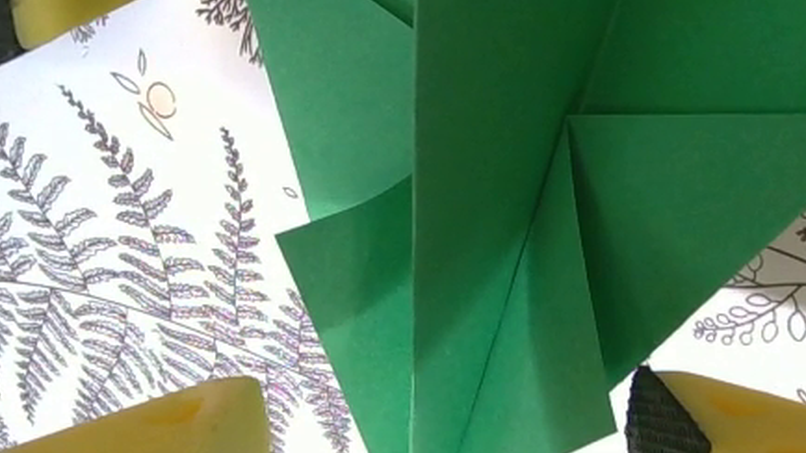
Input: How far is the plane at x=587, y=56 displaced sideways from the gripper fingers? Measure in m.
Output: right: 0.019 m
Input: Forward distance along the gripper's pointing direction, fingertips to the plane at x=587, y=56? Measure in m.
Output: 0.025 m
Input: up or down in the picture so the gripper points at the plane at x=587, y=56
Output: up
